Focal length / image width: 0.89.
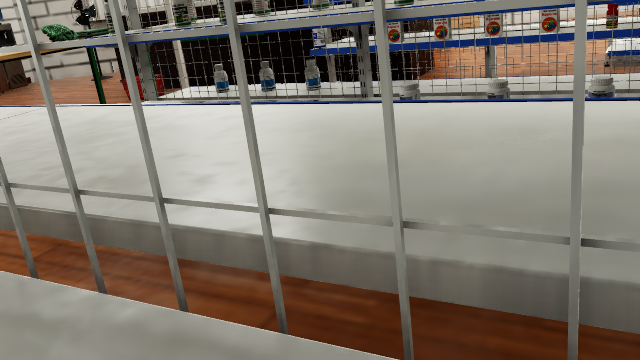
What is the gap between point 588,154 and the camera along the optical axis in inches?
12.48

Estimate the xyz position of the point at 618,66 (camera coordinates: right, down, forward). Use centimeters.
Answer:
(255.6, -97.2, 490.7)

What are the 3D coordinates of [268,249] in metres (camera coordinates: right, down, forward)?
(-0.020, 0.027, 0.222)

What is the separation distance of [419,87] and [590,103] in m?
1.949

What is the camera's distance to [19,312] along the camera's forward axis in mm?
226

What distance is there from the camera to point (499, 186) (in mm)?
289

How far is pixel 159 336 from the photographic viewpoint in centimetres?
19.7

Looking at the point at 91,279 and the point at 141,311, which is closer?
the point at 141,311

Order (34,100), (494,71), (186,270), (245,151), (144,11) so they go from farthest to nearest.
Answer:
(34,100) > (144,11) > (494,71) > (186,270) > (245,151)

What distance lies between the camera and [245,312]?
6.193ft

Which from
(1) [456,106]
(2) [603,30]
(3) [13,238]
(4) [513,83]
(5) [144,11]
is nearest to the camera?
(1) [456,106]

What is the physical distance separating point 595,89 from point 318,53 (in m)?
2.646

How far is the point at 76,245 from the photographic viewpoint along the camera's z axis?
102.81 inches

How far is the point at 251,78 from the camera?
630.0 centimetres

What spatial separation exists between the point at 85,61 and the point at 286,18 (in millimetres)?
8415

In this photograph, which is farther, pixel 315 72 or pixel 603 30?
pixel 603 30

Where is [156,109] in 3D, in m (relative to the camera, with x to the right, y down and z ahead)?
(-0.176, -0.076, 0.618)

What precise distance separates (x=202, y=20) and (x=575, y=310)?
2.836 m

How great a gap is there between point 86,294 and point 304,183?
0.449 ft

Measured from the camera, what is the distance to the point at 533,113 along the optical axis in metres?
0.413

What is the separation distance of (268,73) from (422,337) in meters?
1.487

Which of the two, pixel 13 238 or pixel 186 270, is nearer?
pixel 186 270

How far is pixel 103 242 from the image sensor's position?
32.7cm
